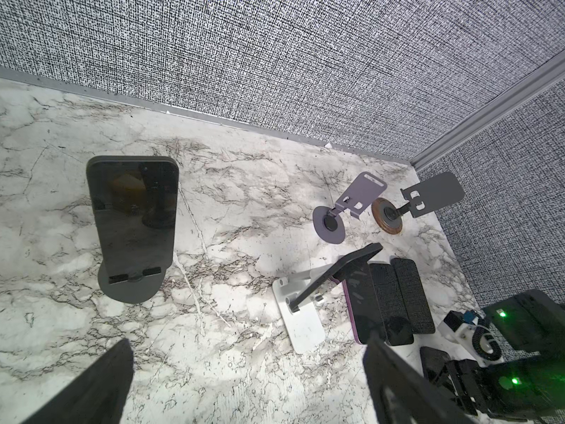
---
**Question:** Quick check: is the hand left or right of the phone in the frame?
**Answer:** right

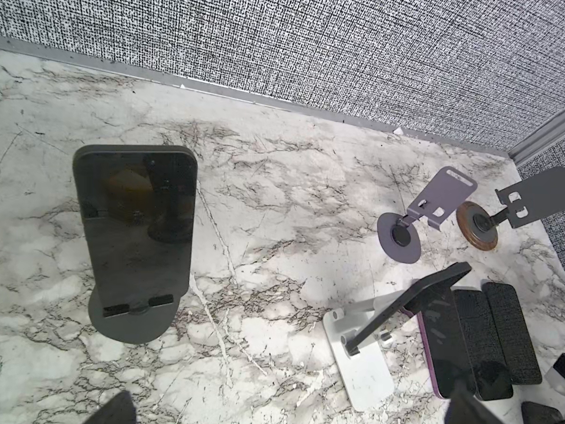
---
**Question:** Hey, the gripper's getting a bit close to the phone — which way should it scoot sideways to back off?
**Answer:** right

